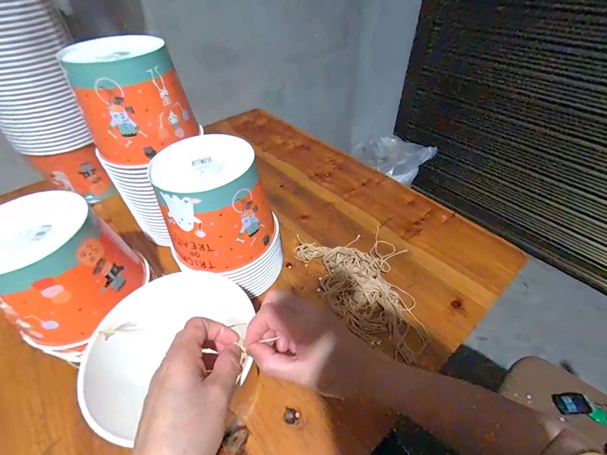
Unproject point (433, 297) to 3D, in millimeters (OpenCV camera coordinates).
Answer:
(205, 111, 453)

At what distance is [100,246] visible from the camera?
34.8 cm

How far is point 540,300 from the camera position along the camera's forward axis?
115.8cm

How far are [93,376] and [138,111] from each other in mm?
315

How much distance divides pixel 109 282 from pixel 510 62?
51.9cm

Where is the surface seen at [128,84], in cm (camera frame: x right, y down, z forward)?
(-21.9, -18.0, 36.2)

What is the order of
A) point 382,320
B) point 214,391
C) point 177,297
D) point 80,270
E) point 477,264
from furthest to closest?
point 477,264
point 382,320
point 177,297
point 80,270
point 214,391

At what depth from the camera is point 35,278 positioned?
29.5cm

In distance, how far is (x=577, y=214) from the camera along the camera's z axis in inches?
13.98

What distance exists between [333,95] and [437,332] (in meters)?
1.055

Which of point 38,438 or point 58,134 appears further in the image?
point 58,134

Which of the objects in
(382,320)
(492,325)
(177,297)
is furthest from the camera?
(492,325)

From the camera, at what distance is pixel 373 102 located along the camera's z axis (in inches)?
47.01

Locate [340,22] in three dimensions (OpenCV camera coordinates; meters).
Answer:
(0.134, -0.740, 1.039)

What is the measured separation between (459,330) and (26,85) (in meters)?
0.784

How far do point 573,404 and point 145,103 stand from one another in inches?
37.63

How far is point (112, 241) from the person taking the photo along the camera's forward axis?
0.374 m

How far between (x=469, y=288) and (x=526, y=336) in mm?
953

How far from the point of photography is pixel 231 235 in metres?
0.369

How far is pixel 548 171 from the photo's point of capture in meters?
0.331

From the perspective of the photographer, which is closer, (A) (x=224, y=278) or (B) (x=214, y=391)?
(B) (x=214, y=391)

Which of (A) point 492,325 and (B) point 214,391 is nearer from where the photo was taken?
(B) point 214,391

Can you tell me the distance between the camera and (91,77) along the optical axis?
34.7 cm
